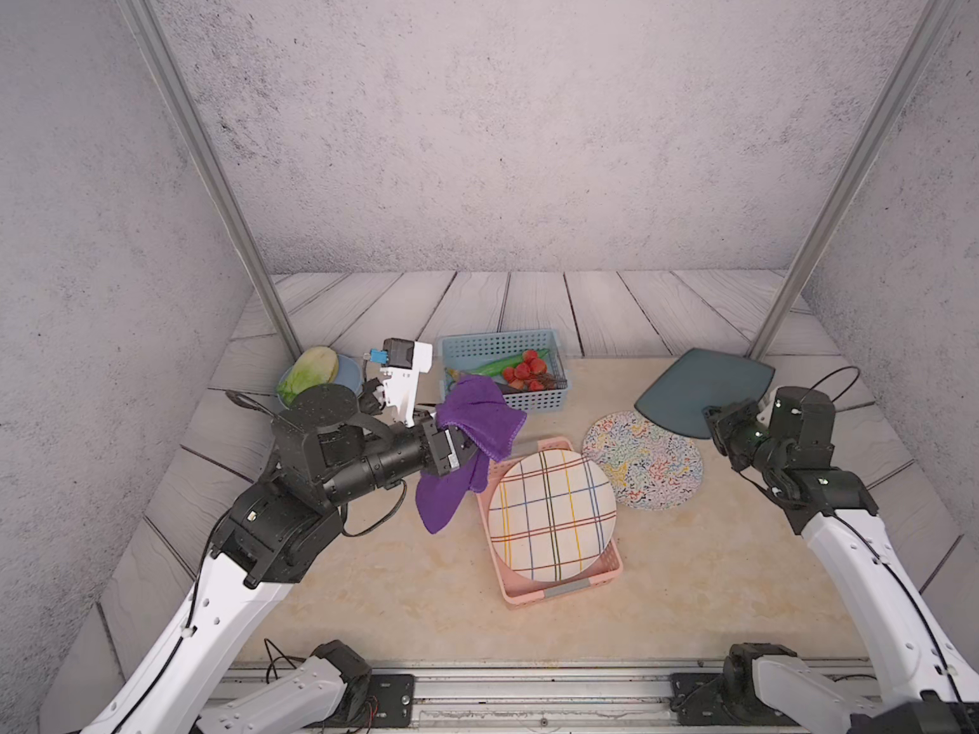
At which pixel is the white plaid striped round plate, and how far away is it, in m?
(552, 515), 0.905 m
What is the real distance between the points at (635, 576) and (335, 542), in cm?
62.6
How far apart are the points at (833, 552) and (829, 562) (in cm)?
1.3
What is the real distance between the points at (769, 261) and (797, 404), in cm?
63.7
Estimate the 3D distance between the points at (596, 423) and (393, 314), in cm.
55.2
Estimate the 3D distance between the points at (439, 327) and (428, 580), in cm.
60.2
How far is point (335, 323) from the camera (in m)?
1.192
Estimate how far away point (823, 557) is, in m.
0.505
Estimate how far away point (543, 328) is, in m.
1.201
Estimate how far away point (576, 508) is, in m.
0.896
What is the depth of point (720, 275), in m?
1.091
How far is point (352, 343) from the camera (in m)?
1.241
